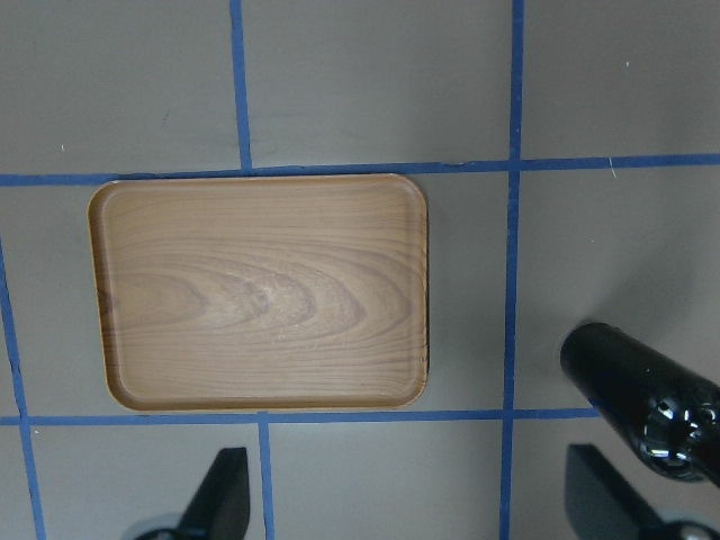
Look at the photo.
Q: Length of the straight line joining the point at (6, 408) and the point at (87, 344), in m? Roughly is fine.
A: 0.11 m
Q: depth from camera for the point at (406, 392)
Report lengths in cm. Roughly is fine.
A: 51 cm
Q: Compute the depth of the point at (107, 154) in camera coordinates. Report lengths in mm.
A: 478 mm
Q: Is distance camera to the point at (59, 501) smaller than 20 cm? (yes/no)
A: No
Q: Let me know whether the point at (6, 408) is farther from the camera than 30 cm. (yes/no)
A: Yes
